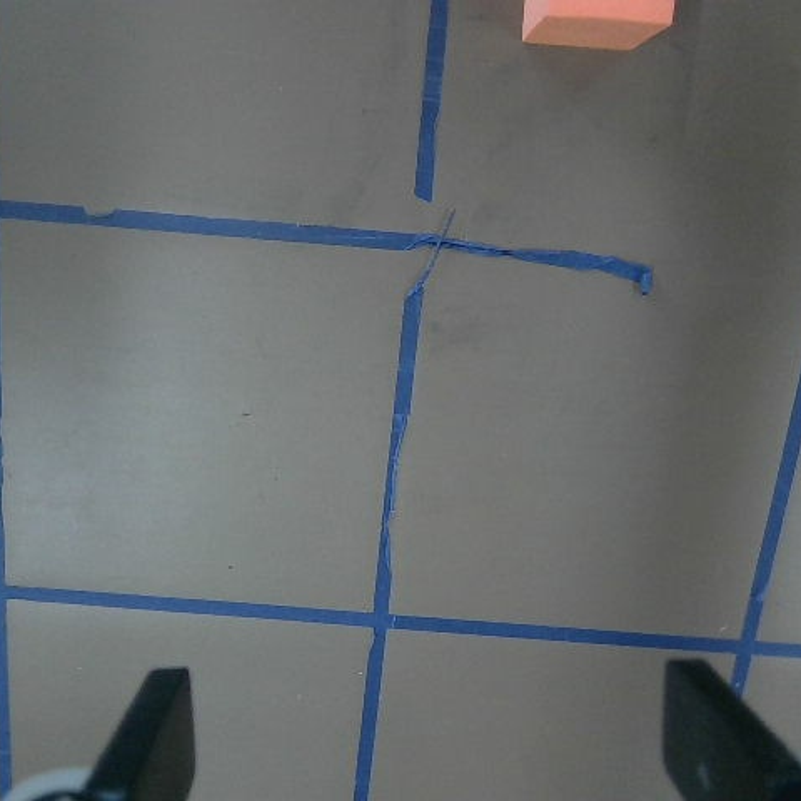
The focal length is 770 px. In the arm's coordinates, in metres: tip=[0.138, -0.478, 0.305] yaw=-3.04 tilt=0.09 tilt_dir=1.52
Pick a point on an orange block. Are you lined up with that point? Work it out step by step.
Orange block: at (574, 24)
Going straight down, the gripper lands at: (393, 406)
Offset right in the image ≈ 0.090 m
Offset up in the image ≈ 0.198 m
Image right, in the arm's axes = (cos(yaw), sin(yaw)) = (cos(-3.04), sin(-3.04)) = (-0.995, -0.101)
Image up, in the arm's axes = (-sin(yaw), cos(yaw)) = (0.101, -0.995)
Move = offset right * image right + offset up * image up = 0.090 * (-0.995, -0.101) + 0.198 * (0.101, -0.995) = (-0.070, -0.206) m
Target = tip + move = (0.138, -0.478) + (-0.070, -0.206) = (0.068, -0.684) m
Distance to move = sqrt((-0.070)^2 + (-0.206)^2) = 0.218 m
Lined up (within 0.02 m)? 0.218 >= 0.02, so no
